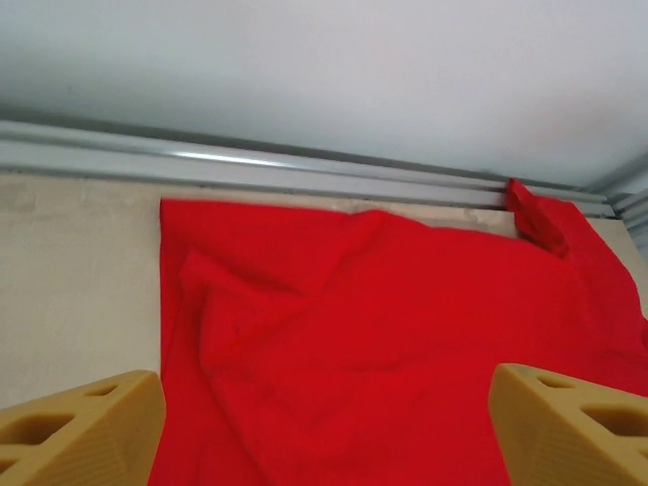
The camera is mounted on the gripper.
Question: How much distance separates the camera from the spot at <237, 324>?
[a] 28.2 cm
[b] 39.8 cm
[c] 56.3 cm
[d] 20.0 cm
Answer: a

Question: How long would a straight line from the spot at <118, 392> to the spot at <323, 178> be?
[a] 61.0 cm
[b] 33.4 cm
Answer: b

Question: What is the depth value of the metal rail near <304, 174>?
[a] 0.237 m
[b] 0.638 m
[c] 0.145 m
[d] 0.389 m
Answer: d

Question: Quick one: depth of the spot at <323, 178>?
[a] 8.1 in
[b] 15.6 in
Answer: b

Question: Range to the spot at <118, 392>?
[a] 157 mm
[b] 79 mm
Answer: b

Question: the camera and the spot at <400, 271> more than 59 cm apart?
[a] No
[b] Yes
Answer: a

